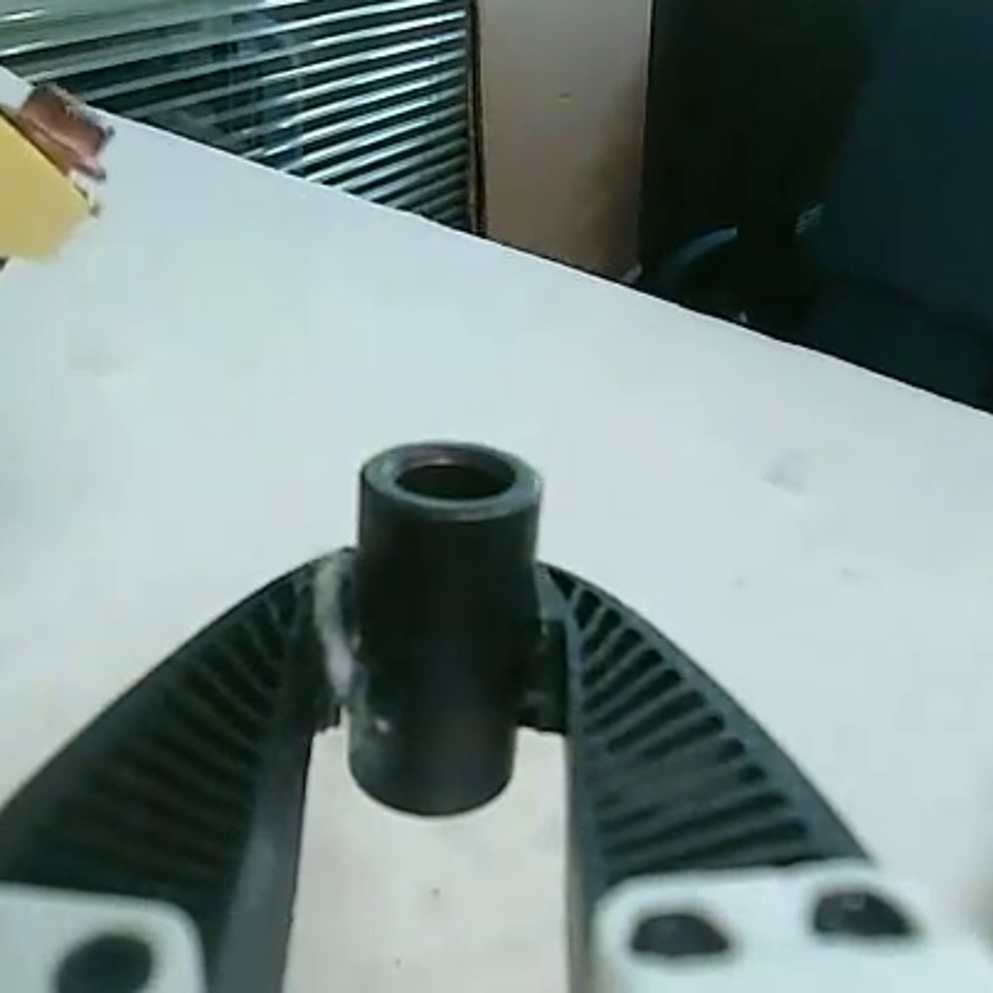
- the black sleeve at pixel <449, 636> grip opening: 2.4 cm
- the black sleeve at pixel <449, 636> span: 4.2 cm
